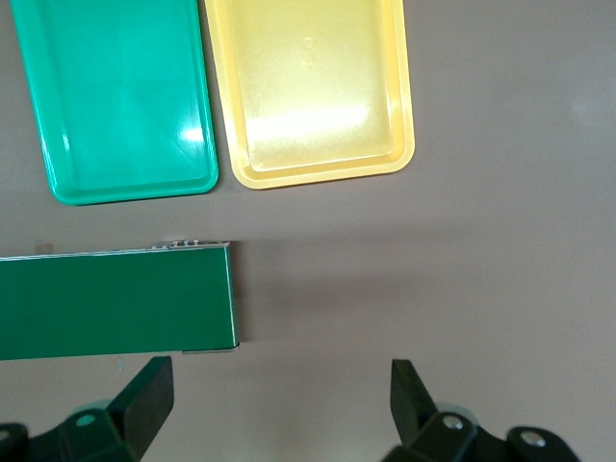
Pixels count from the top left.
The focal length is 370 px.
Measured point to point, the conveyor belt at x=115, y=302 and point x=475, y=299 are 54.5 cm apart.
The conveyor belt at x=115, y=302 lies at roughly 52.7 cm from the camera.
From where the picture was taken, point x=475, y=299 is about 59.3 cm away.
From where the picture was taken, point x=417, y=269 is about 58.5 cm away.
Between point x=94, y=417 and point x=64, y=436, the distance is 0.9 cm.
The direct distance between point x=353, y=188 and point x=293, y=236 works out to 11.8 cm.
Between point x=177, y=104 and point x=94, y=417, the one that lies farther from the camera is point x=177, y=104.
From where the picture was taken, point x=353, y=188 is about 56.6 cm away.
